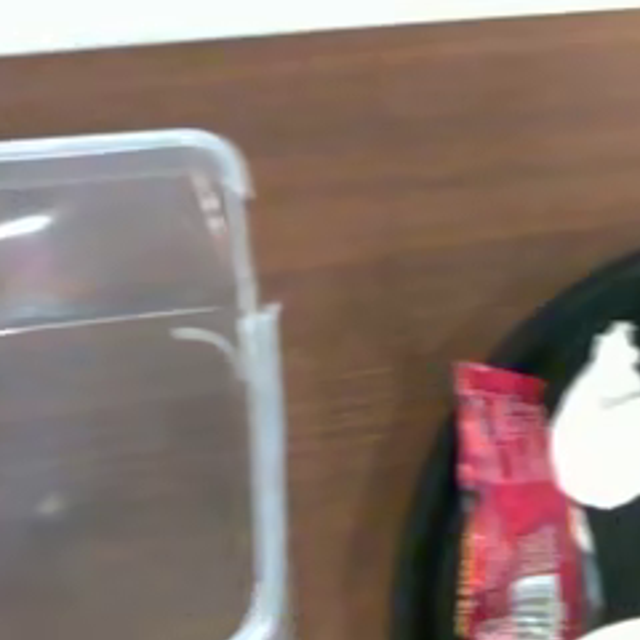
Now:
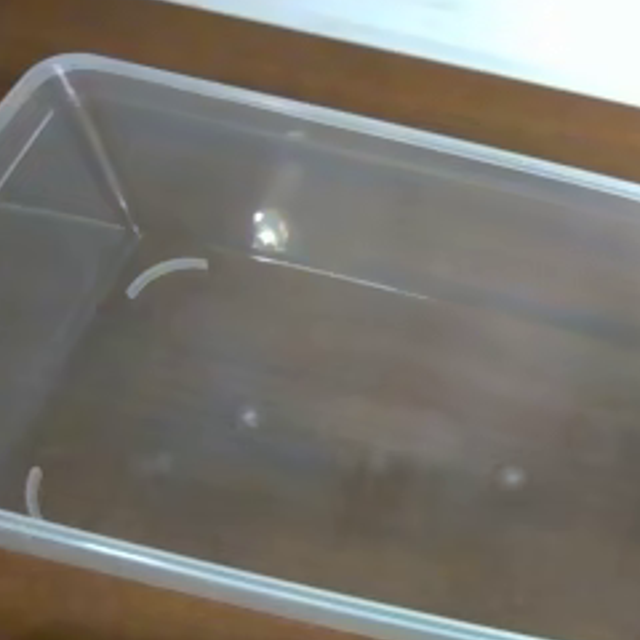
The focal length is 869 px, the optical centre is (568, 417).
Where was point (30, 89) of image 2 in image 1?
out of view
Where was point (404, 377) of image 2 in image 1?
out of view
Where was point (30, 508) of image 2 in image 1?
out of view
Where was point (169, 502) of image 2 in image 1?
out of view
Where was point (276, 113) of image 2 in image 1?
out of view
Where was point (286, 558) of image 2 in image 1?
out of view
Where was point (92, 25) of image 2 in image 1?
out of view
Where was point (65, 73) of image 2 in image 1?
out of view
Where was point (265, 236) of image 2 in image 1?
out of view
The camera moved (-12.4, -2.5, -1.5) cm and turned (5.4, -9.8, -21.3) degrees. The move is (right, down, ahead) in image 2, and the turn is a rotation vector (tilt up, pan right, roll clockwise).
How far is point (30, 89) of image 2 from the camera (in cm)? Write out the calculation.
Same point in image 1: out of view, so can't triangulate
Depth ≈ 32.3 cm
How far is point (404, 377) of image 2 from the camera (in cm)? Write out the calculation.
Same point in image 1: out of view, so can't triangulate
Depth ≈ 40.1 cm
